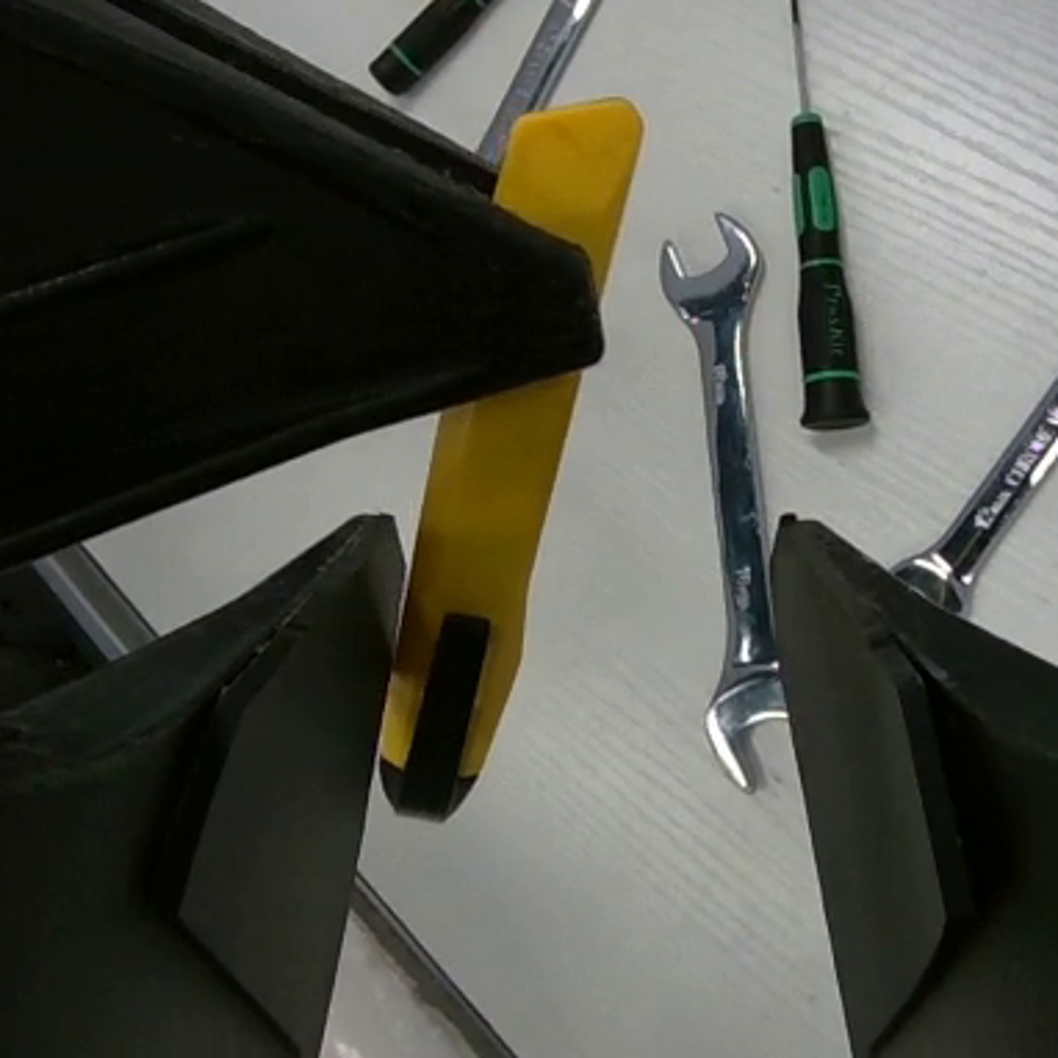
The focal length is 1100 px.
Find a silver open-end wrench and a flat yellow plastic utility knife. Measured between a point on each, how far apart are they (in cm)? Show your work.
Silver open-end wrench: at (732, 494), depth ≈ 32.7 cm
Flat yellow plastic utility knife: at (519, 402), depth ≈ 12.3 cm
Difference across the image ≈ 6.0 cm
Depth difference = 32.7 - 12.3 = 20.4 cm
Total distance = sqrt(difference across the image^2 + depth difference^2) = sqrt(6.0^2 + 20.4^2) = 21.3 cm
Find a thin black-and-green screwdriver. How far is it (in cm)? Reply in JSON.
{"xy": [812, 239], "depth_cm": 32.2}
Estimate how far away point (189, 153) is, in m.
0.10
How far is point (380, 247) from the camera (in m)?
0.11
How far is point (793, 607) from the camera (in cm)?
13.2
